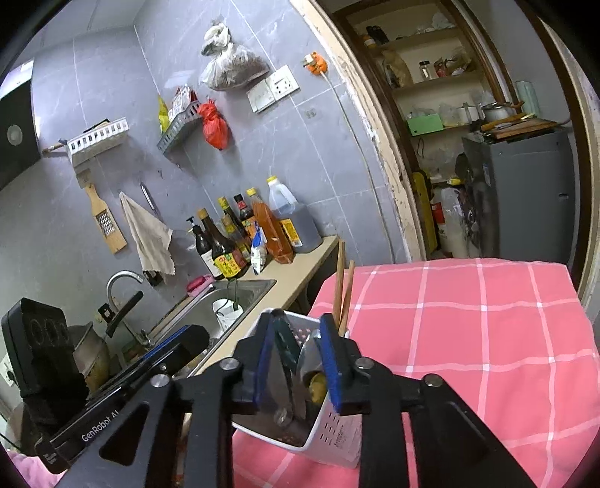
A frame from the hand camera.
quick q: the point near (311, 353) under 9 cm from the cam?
Nope.
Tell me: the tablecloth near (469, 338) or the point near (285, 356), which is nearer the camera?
Looks like the point near (285, 356).
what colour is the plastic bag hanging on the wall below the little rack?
the bag hanging there is red.
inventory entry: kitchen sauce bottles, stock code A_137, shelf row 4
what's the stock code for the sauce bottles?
the stock code is A_137.
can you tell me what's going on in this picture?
it's a small tiled kitchen seen from a robot gripper that's reaching around a white utensil basket on a table, with a sink and a row of bottles behind it.
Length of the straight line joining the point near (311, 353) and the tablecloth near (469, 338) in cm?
22.5 cm or so.
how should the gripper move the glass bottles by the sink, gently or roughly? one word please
gently
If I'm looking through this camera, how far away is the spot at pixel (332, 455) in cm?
About 13.7 cm from the camera.
